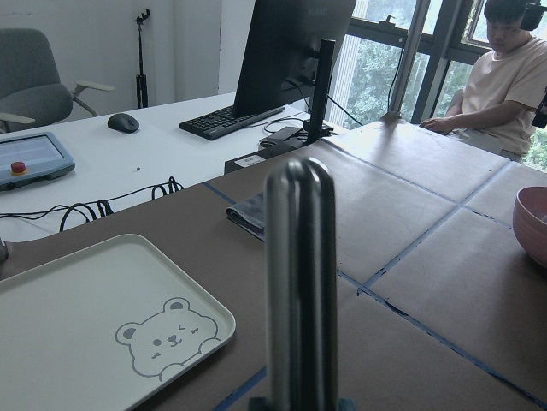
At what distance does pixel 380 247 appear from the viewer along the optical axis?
2.322ft

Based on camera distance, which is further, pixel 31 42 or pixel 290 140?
pixel 31 42

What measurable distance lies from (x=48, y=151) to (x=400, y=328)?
973mm

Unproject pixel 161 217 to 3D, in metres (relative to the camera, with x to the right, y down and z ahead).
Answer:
(-0.200, 0.018, 0.709)

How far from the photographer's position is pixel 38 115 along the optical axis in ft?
6.340

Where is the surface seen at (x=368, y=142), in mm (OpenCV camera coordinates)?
(272, -187, 1141)

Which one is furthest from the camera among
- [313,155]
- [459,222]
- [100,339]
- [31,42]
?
[31,42]

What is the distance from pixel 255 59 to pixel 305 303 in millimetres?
993

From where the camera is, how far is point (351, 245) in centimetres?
70.1

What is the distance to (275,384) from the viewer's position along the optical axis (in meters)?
0.102

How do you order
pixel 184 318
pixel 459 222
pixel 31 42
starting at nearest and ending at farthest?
pixel 184 318
pixel 459 222
pixel 31 42

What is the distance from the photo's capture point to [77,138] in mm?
1207

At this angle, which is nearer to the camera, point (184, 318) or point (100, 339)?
point (100, 339)

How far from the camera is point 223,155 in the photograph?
1.221 meters

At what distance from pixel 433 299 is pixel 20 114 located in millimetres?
1982

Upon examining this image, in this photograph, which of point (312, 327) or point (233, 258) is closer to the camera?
point (312, 327)

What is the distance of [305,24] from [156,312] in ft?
2.926

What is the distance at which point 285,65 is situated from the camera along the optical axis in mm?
1127

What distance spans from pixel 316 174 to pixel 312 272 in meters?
0.024

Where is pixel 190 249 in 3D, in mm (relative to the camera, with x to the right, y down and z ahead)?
(-135, 67, 643)

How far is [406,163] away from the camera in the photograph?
3.402 feet

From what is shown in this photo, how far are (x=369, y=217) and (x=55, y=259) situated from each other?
55.3 centimetres

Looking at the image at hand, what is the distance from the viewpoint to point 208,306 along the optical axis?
54.1 centimetres
